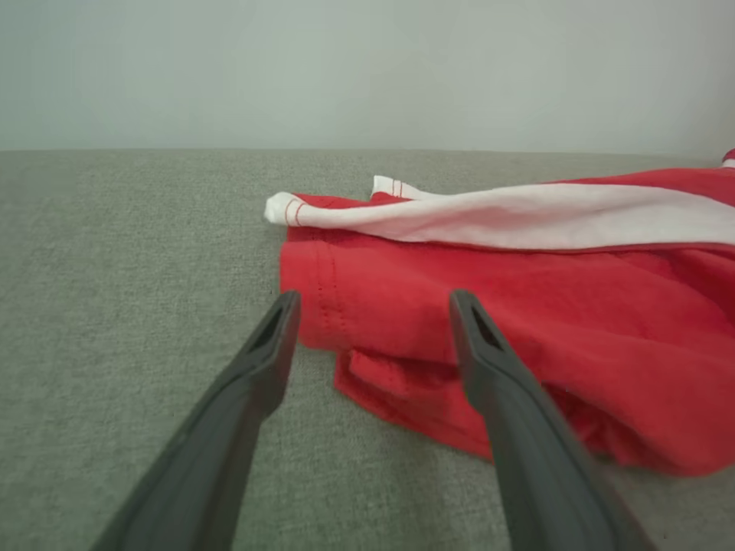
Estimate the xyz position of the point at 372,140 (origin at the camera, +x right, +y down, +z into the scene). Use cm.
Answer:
(0.5, -14.6, 39.9)

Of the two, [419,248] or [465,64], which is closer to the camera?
[419,248]

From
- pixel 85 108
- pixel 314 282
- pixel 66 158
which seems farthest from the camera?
pixel 85 108

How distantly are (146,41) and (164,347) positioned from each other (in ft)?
0.982

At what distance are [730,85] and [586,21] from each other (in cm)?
26.0

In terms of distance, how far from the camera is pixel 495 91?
0.391 meters

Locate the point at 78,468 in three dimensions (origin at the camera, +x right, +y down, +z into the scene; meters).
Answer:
(-0.075, 0.050, 0.095)

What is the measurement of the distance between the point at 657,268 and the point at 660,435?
0.084m

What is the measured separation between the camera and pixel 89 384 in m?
0.110

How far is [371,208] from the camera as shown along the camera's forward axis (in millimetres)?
156

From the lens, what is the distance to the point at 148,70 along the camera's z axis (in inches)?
12.12

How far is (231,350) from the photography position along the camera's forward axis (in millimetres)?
123

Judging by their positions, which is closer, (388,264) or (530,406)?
(530,406)

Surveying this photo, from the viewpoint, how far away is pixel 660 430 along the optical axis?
9.7 cm

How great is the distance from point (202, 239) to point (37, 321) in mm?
63

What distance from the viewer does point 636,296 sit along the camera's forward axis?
5.45 inches

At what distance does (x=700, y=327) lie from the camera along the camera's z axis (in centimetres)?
13.5
